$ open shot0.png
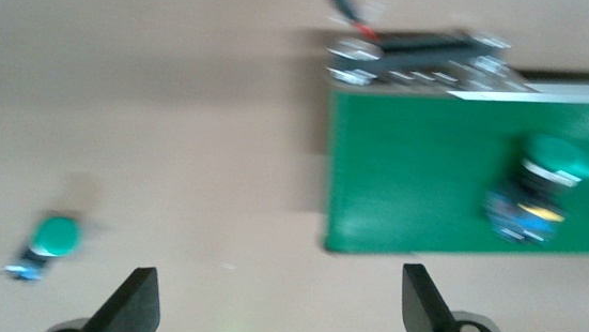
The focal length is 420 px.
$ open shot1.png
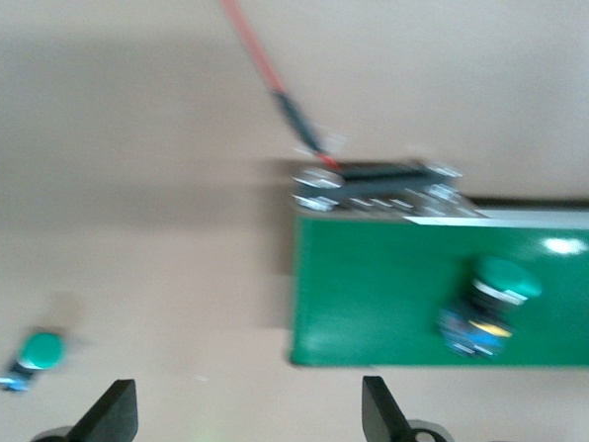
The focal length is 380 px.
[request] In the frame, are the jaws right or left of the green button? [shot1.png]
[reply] Left.
